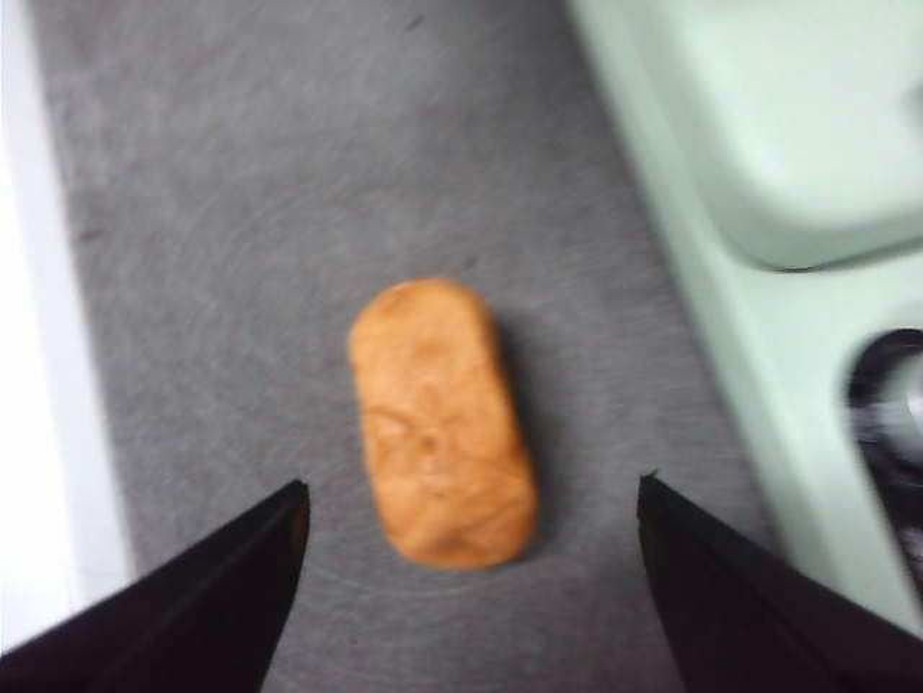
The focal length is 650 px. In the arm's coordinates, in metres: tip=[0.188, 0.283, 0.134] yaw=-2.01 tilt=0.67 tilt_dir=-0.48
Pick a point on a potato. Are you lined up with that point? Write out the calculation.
Potato: at (440, 419)
Spot straight below the gripper: (466, 515)
Offset right in the picture ~ -0.008 m
Offset up in the picture ~ 0.027 m
Picture right, in the arm's axes = (cos(yaw), sin(yaw)) = (cos(-2.01), sin(-2.01)) = (-0.425, -0.905)
Picture up, in the arm's axes = (-sin(yaw), cos(yaw)) = (0.905, -0.425)
Move = offset right * picture right + offset up * picture up = -0.008 * (-0.425, -0.905) + 0.027 * (0.905, -0.425) = (0.028, -0.004) m
Goal = tip + move = (0.188, 0.283) + (0.028, -0.004) = (0.216, 0.279) m
Length of the move = sqrt(0.028**2 + (-0.004)**2) = 0.028 m
Lined up (within 0.02 m)? 0.028 >= 0.02, so no
